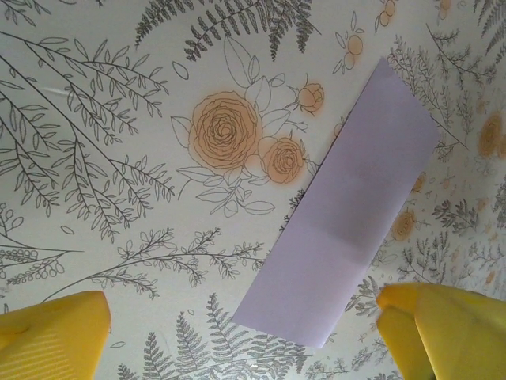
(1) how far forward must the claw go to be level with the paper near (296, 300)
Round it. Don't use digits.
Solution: Nine centimetres.
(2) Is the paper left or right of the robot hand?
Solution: Right.
